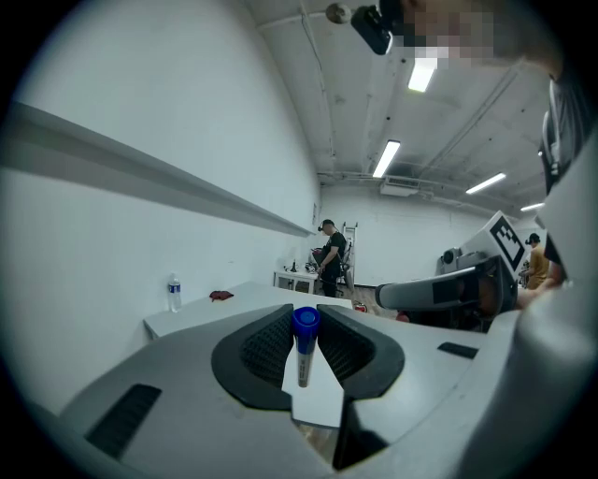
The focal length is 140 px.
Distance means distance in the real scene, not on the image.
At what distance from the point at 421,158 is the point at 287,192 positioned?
3.19m

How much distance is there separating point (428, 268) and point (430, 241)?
825 millimetres

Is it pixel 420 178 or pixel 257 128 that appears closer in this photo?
pixel 257 128

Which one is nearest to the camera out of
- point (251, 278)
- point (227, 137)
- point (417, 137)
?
point (227, 137)

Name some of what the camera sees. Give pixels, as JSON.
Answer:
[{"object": "marker", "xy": [304, 341]}]

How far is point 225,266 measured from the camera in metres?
1.03

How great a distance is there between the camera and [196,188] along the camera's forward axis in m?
0.69

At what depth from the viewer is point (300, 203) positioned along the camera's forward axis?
228.5 centimetres

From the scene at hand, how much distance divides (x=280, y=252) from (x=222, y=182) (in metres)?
1.50

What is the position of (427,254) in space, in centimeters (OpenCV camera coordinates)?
(382.6, 52.0, 337.9)

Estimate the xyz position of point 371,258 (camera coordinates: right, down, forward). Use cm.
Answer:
(205.3, 60.7, 379.6)

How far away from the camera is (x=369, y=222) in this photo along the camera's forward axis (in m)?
3.87

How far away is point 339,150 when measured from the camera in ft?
8.84

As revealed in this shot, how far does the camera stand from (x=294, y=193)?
6.413ft

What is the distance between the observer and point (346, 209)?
406.9 centimetres

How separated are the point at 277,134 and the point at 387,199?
12.479 feet

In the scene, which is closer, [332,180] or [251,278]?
[251,278]

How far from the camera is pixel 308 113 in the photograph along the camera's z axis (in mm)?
1729
